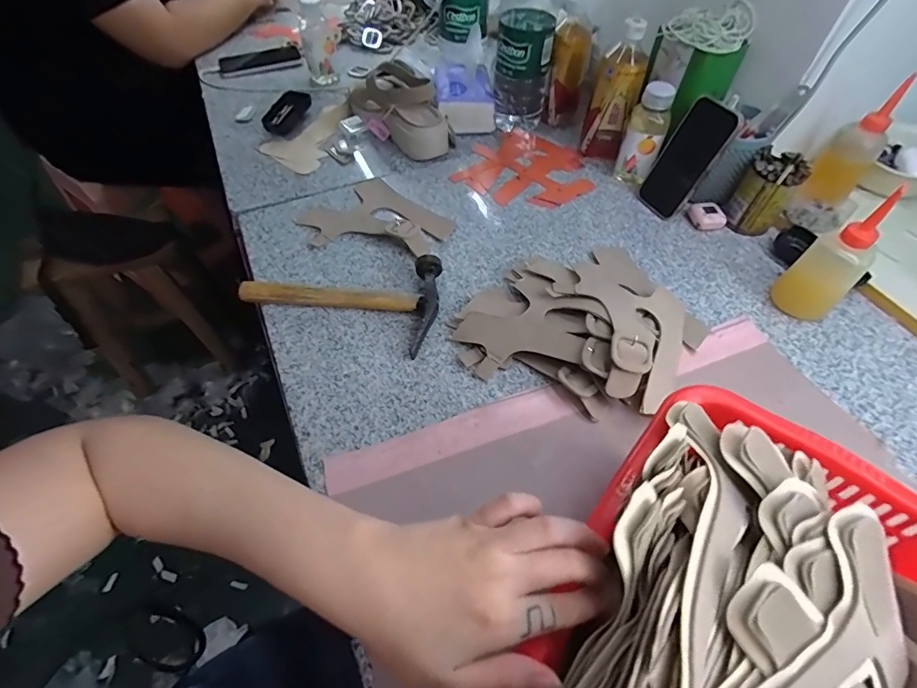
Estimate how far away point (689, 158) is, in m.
0.603
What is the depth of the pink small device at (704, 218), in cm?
63.3
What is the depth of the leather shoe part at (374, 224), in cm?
62.1
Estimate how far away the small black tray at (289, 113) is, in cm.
79.8
